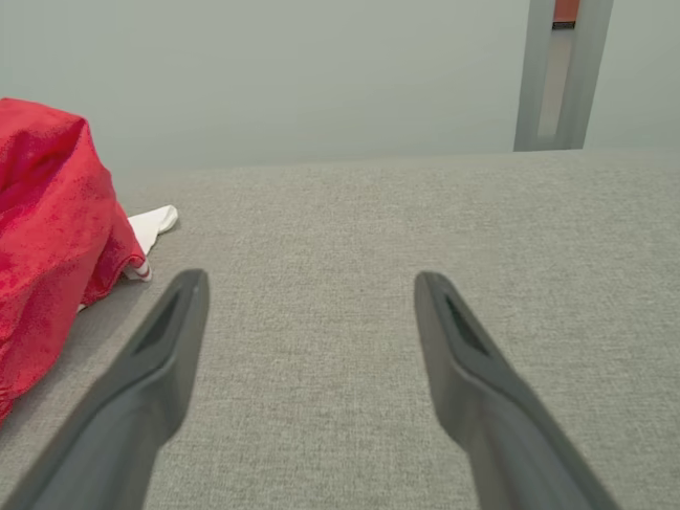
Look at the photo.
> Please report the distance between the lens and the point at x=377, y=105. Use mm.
Depth: 717mm.
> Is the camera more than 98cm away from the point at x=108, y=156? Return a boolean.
False
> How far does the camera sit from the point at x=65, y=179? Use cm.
The point at x=65, y=179 sits about 25.8cm away.
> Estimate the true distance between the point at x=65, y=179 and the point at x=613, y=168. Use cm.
~38.7cm
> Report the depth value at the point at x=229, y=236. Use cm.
Estimated at 35.2cm.
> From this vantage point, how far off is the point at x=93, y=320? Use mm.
Somewhere near 286mm.
